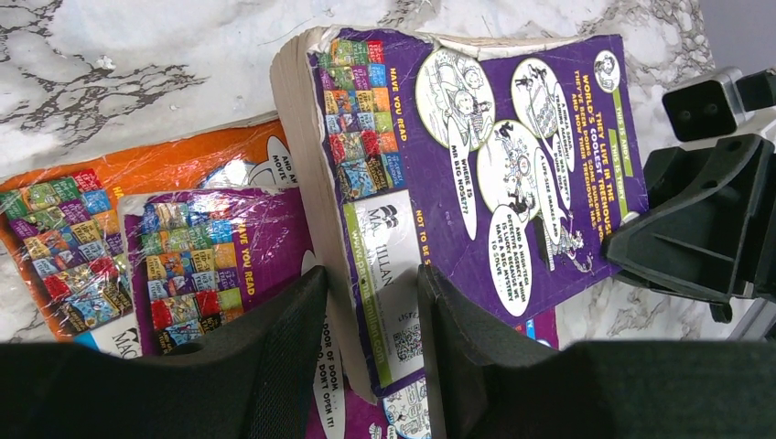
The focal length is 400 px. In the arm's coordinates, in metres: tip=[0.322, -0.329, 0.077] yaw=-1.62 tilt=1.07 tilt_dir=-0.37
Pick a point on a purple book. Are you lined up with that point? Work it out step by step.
Purple book: pixel (489, 183)
Spot straight below the gripper: (372, 273)
Offset right in the picture ~ 0.050 m
Offset up in the picture ~ 0.038 m
Picture right, in the arm's axes = (cos(yaw), sin(yaw)) = (cos(-1.62), sin(-1.62)) = (-0.049, -0.999)
Picture up, in the arm's axes = (-sin(yaw), cos(yaw)) = (0.999, -0.049)
Move = offset right * picture right + offset up * picture up = 0.050 * (-0.049, -0.999) + 0.038 * (0.999, -0.049) = (0.036, -0.052) m
New position = tip + move = (0.322, -0.329) + (0.036, -0.052) = (0.358, -0.381) m
Length of the move = sqrt(0.036**2 + (-0.052)**2) = 0.063 m
Lined up (within 0.02 m)? 0.063 >= 0.02, so no
